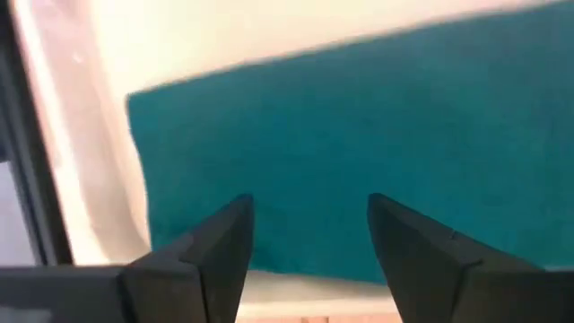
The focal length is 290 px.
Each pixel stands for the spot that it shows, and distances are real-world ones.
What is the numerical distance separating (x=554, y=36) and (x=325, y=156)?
0.114 meters

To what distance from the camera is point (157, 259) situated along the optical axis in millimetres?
61

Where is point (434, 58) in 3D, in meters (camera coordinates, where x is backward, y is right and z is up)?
(-0.138, 0.070, 0.049)

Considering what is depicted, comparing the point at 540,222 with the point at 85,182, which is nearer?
the point at 540,222

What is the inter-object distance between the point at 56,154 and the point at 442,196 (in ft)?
0.805

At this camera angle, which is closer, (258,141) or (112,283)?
(112,283)

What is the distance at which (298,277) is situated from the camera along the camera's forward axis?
0.173m

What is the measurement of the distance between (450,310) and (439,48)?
0.119 m

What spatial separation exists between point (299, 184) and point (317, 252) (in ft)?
0.134

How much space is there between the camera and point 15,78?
0.196 metres

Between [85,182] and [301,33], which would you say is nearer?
[301,33]

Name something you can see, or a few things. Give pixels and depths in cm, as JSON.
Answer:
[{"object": "napkin", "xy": [360, 126], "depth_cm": 15.1}]

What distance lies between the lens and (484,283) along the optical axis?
0.177 feet

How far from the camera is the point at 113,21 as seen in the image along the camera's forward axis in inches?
6.94

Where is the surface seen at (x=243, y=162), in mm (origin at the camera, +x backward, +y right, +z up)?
(-168, -25, -1)

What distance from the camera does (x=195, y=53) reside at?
168 millimetres

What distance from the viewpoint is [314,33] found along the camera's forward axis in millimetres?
151

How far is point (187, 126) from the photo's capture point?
171mm
